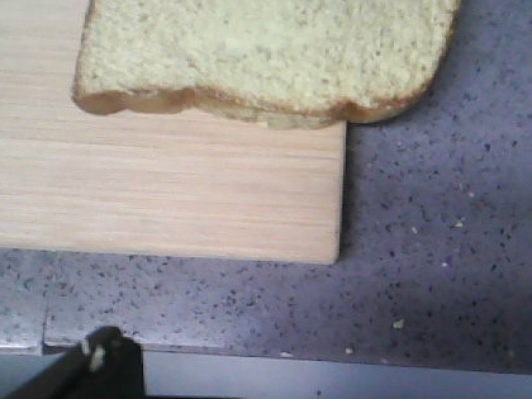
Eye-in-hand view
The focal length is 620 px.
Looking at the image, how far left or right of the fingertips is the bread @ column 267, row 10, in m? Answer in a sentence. The left/right displacement of the bread @ column 267, row 10 relative to the tool tip is 0.027 m left.
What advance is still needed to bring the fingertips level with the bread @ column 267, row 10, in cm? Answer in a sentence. Measured along the approach axis, the fingertips are short of the bread @ column 267, row 10 by 15.4 cm.
